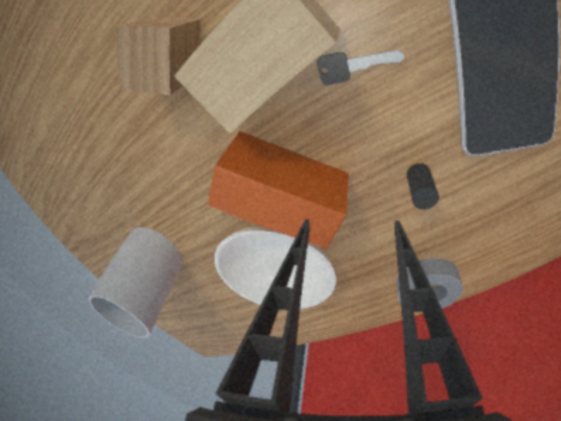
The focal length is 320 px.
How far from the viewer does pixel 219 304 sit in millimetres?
369

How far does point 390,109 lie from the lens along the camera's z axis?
0.592 ft

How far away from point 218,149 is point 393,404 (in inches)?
22.15

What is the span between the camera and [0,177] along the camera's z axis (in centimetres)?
167.3

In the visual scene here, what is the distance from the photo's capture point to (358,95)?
18.0cm

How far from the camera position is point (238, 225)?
0.897 ft

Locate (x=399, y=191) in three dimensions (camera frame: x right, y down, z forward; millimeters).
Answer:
(86, -13, 218)

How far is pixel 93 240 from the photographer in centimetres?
35.3

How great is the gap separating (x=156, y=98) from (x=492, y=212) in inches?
10.79

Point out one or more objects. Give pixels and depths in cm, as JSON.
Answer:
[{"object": "phone", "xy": [502, 31], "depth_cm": 12.4}, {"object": "cube", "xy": [156, 52], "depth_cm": 15.0}, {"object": "key", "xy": [345, 65], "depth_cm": 16.7}, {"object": "block", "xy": [279, 188], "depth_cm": 18.1}, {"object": "bowl", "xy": [262, 262], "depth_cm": 29.2}, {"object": "cap", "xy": [421, 187], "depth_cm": 17.9}]

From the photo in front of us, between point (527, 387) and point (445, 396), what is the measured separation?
0.486ft

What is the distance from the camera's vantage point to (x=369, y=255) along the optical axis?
10.46 inches

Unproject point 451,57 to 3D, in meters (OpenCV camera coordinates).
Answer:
(0.098, -0.089, 0.149)

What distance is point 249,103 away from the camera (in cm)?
15.0
